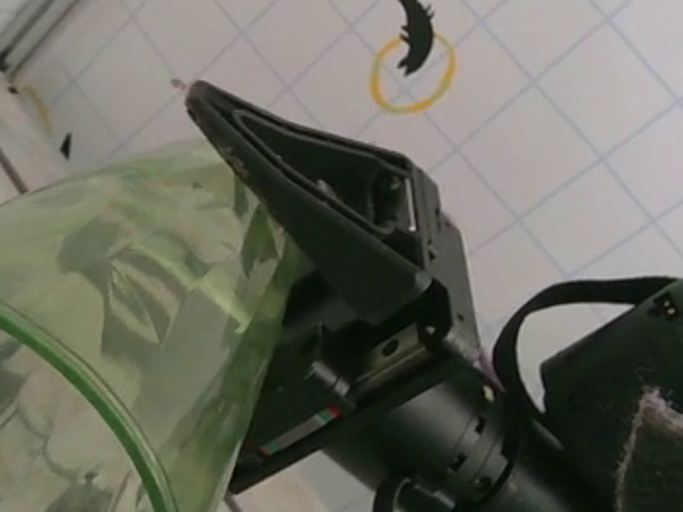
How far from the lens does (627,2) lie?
2.041 feet

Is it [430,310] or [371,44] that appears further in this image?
[371,44]

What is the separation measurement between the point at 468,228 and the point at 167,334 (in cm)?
56.2

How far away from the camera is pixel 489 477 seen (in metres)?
0.258

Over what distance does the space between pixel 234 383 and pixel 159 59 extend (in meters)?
0.617

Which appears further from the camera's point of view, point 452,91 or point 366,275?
point 452,91

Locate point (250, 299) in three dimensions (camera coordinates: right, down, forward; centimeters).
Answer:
(-2.4, 1.1, 20.0)

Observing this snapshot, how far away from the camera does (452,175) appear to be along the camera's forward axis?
2.260 feet

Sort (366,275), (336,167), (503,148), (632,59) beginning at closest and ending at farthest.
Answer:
(366,275)
(336,167)
(632,59)
(503,148)

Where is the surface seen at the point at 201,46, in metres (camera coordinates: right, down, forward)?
(-0.135, -0.202, 0.718)

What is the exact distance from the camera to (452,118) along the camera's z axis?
0.677 m

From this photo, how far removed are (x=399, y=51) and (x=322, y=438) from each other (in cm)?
50.3

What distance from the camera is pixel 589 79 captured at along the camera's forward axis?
0.643 m

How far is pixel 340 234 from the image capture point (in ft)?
0.664

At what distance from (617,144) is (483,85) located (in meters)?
0.117

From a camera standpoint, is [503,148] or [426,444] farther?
[503,148]

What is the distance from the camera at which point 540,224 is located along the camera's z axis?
2.229 feet

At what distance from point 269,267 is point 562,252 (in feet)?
1.651

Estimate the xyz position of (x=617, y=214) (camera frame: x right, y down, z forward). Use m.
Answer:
(0.225, -0.035, 0.663)

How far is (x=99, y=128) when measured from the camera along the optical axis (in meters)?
0.767

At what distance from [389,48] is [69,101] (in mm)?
339

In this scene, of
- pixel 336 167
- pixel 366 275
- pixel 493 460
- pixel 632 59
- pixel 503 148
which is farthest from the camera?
pixel 503 148

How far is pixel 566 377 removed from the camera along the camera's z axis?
0.875 feet
